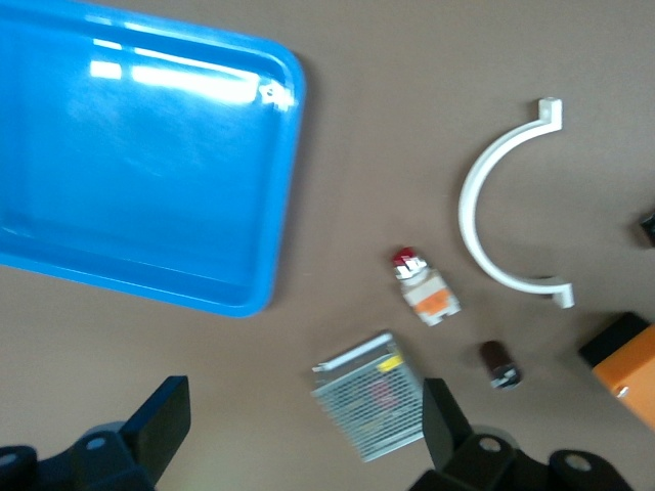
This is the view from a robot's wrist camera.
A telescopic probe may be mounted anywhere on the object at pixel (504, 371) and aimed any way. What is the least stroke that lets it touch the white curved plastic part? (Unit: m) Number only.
0.067
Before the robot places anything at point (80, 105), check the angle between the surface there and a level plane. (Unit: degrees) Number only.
0
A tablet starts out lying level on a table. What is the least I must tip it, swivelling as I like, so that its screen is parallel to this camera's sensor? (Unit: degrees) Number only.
18
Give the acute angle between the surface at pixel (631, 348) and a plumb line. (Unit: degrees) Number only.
5
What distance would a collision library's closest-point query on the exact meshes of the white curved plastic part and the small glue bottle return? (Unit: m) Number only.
0.035
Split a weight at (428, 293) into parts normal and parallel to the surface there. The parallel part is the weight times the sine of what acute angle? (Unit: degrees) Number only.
2
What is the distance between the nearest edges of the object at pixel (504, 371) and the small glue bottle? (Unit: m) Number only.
0.061
